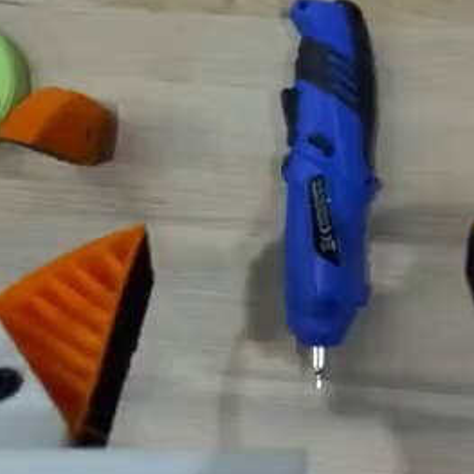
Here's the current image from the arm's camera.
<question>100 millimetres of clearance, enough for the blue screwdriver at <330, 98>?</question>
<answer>yes</answer>
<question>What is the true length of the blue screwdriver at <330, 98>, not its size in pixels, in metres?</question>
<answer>It's about 0.20 metres long.</answer>
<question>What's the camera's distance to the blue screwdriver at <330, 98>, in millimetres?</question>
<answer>Depth: 378 millimetres.</answer>
